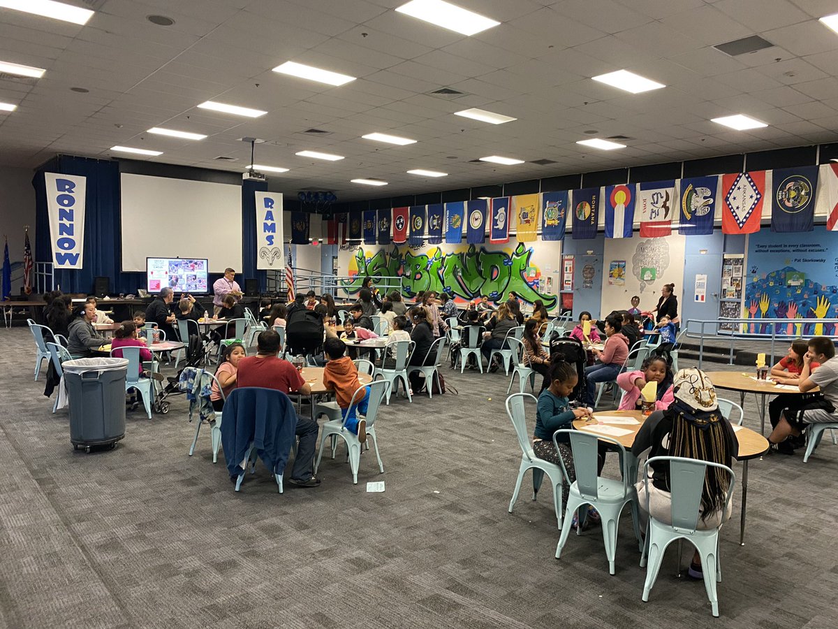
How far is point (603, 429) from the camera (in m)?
3.721
